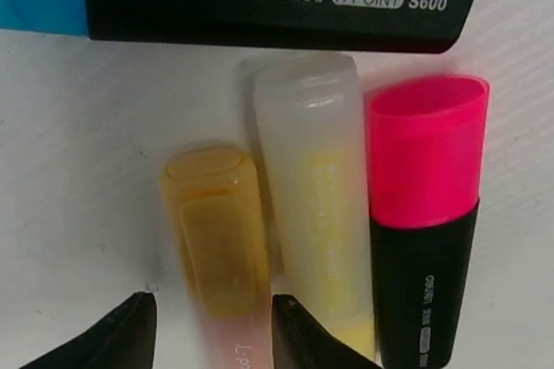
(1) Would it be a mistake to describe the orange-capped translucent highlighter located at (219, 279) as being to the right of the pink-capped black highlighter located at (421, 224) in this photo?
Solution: yes
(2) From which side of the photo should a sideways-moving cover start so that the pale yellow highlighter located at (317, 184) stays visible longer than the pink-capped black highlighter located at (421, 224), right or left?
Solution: right
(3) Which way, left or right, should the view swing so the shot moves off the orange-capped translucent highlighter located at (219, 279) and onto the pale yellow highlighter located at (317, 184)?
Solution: right
